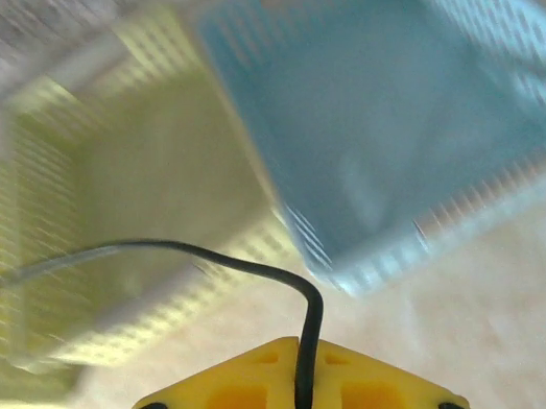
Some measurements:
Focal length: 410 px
Query: By what amount is the spot at (470, 136) deeper than the spot at (491, 292)?
Result: The spot at (470, 136) is farther from the camera than the spot at (491, 292) by 5 centimetres.
Query: i need the depth for the spot at (31, 378)
Result: In this image, the depth of the spot at (31, 378) is roughly 32 centimetres.
Query: I need to know which is nearer the camera, the spot at (43, 174) or the spot at (17, 393).
Result: The nearer to the camera, of the spot at (43, 174) and the spot at (17, 393), is the spot at (17, 393).
Query: Which one is farther, camera-wise: the spot at (312, 331) or the spot at (151, 218)?
Result: From the camera's viewpoint, the farther of the spot at (312, 331) and the spot at (151, 218) is the spot at (151, 218).
Query: Estimate how far the spot at (470, 136) lies from the spot at (31, 378) in the physical scene.
Result: The direct distance between the spot at (31, 378) and the spot at (470, 136) works out to 39 centimetres.
